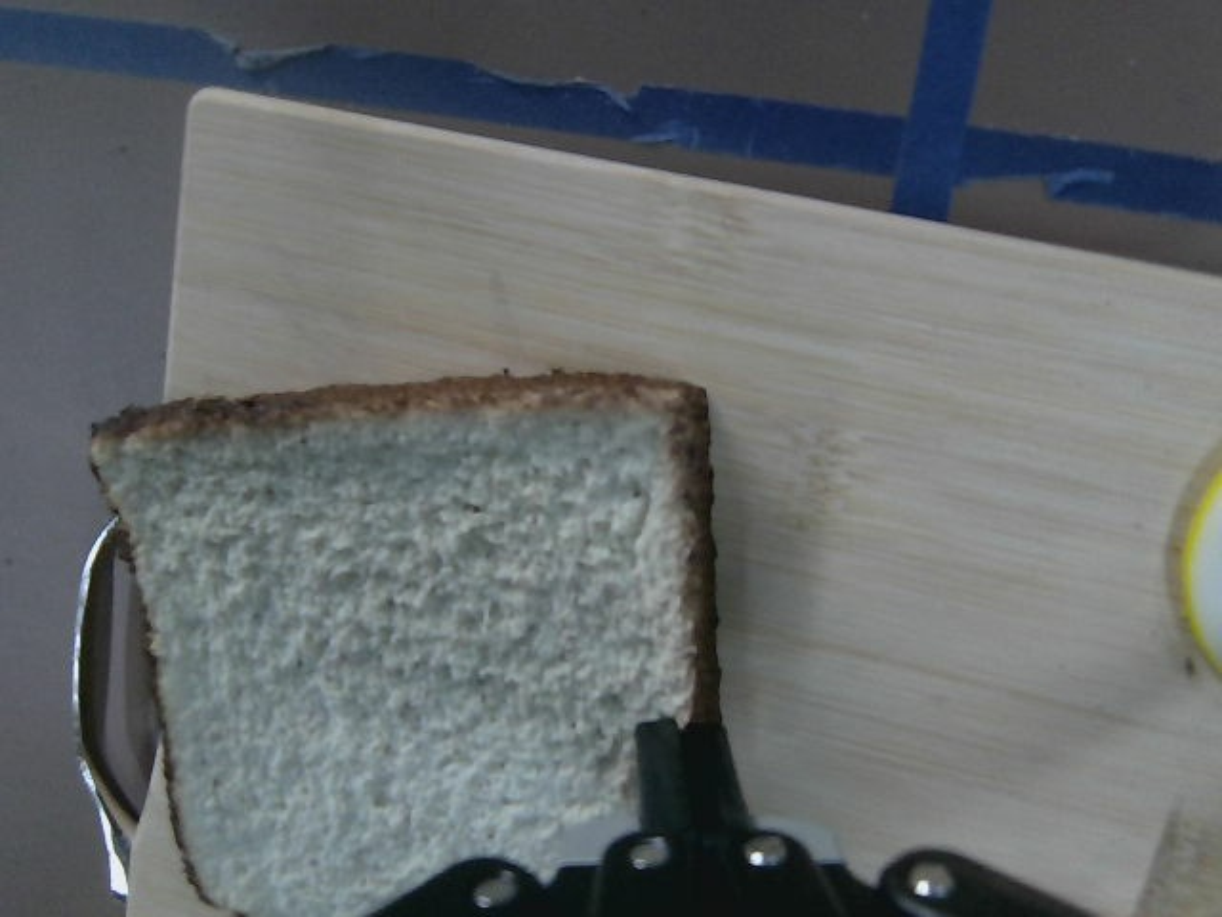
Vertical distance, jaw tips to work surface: 2.0 cm
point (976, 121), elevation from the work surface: 0.0 cm
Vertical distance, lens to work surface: 16.5 cm
